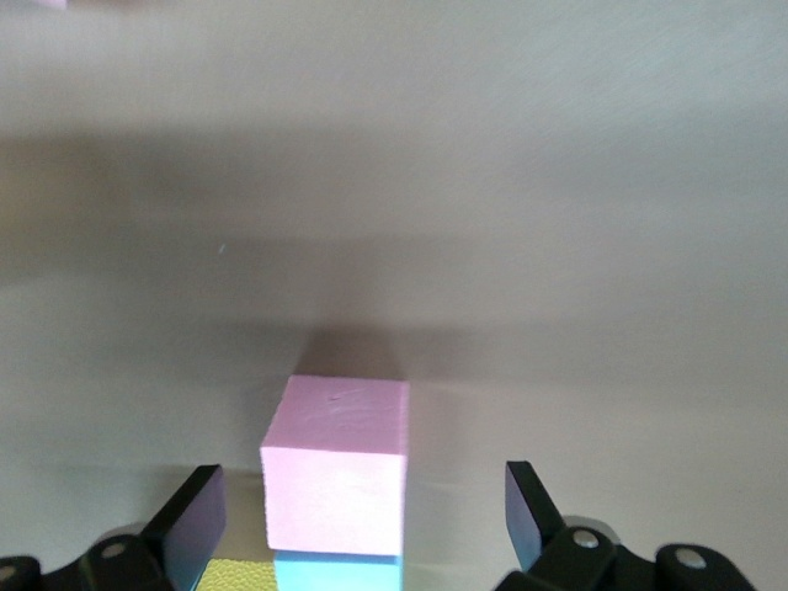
Prompt: Hey, how wide's the pink block at (x=335, y=443)?
Response: 6.0 centimetres.

Prompt: At what distance from the camera does the pink block at (x=335, y=443) appear?
Response: 20.2 centimetres.

